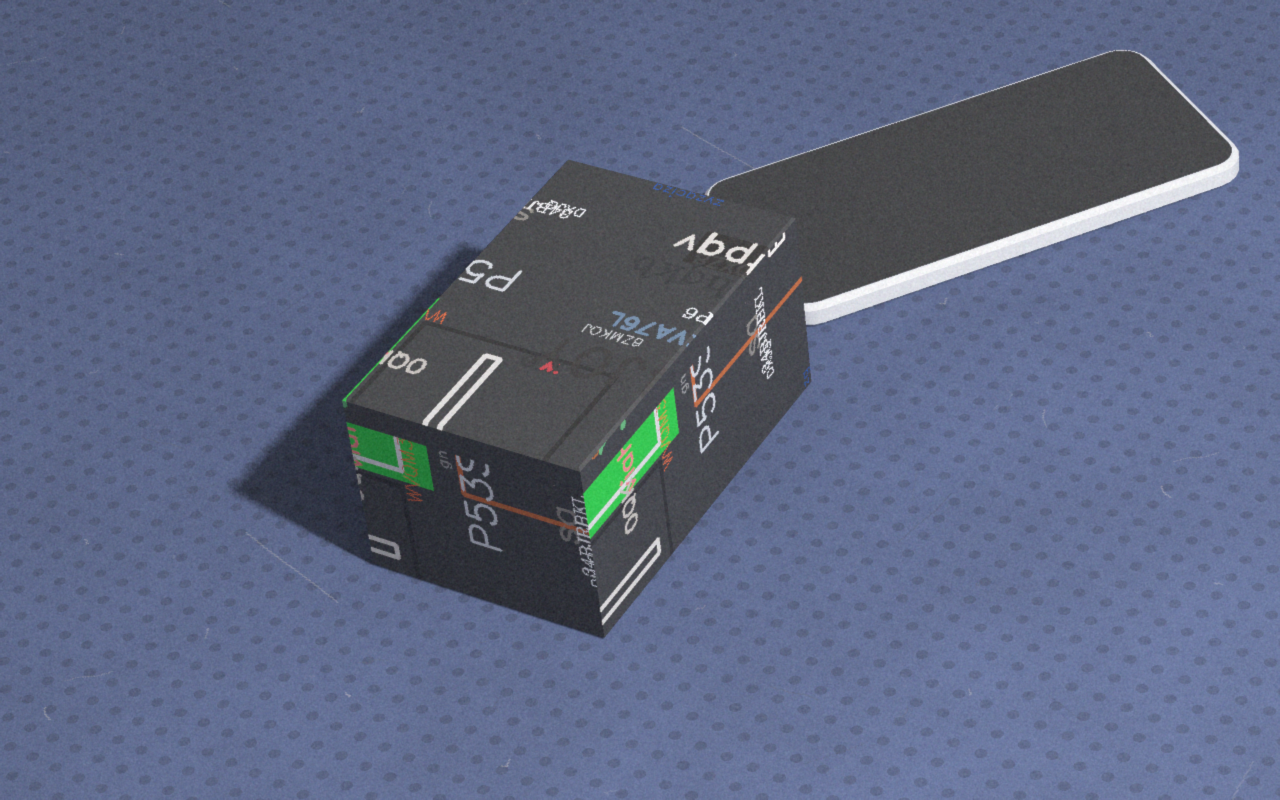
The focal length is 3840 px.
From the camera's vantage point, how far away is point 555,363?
1.043 m

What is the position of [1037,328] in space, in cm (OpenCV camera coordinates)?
(11.7, -2.1, 113.1)

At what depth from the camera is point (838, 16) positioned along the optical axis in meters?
1.270

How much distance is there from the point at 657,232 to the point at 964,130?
15.3 cm

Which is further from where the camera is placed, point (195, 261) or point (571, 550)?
point (195, 261)

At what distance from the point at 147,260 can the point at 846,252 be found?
221 mm

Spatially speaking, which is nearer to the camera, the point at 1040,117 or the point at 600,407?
the point at 600,407

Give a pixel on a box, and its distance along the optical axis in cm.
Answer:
(581, 395), 103.1 cm

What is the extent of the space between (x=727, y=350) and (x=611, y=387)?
48mm

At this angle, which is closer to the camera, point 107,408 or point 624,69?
point 107,408

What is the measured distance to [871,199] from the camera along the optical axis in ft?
3.856

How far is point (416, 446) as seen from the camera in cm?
103.7

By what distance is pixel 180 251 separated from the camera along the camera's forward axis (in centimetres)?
120.5

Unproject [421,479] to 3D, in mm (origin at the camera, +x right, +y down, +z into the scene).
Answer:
(-59, 22, 1044)

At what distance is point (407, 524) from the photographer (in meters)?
1.060

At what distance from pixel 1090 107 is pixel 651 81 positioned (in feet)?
0.481

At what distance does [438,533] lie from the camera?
3.461ft

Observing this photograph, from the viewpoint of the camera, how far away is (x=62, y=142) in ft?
4.130
